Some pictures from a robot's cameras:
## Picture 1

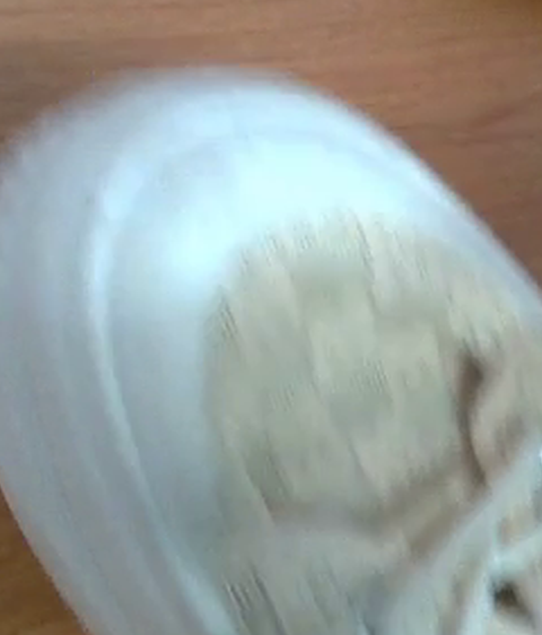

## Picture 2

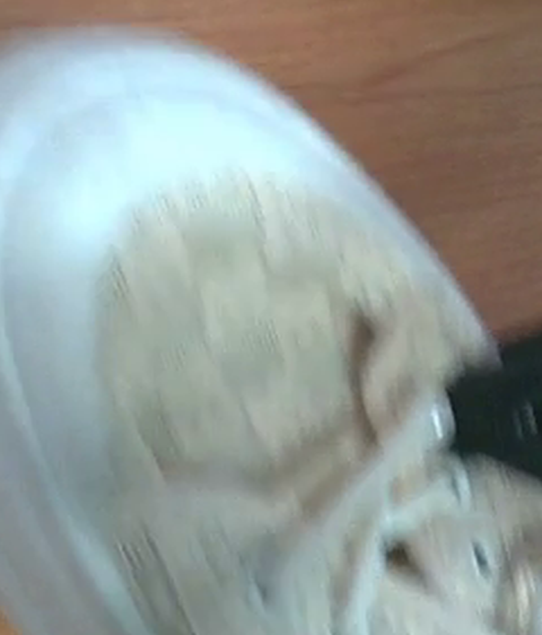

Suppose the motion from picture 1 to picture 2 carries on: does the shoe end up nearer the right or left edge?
Left.
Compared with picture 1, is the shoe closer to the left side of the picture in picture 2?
Yes.
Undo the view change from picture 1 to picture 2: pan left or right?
Left.
